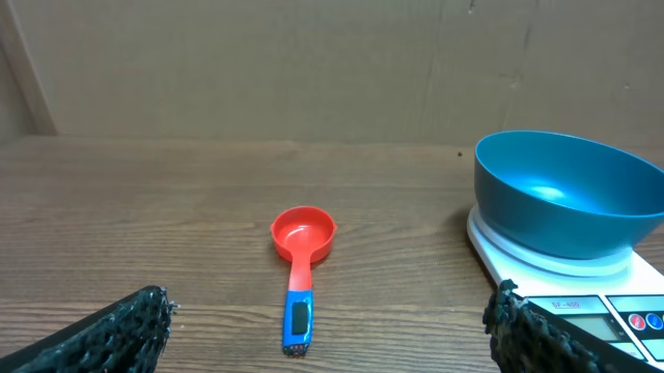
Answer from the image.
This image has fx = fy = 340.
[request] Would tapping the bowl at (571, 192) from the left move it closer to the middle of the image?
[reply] no
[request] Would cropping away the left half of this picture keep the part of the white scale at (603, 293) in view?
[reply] yes
